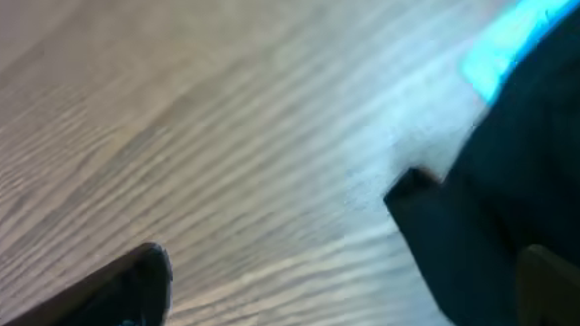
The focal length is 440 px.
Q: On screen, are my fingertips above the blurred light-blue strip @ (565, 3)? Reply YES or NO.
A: NO
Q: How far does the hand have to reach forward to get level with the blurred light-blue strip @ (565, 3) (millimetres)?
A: 130 mm
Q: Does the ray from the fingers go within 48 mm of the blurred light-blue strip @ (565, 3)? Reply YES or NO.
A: NO
